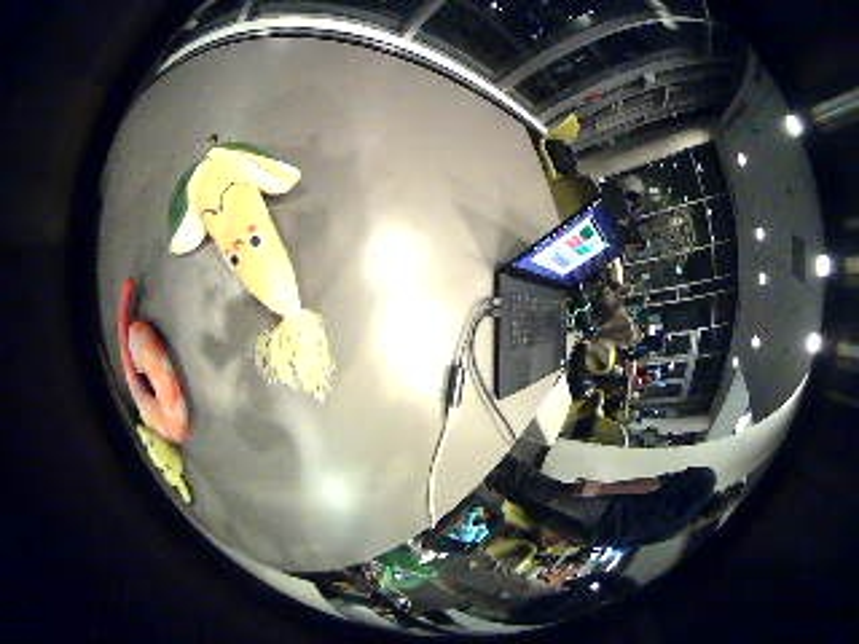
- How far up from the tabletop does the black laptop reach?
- It stands 0.196 m high.
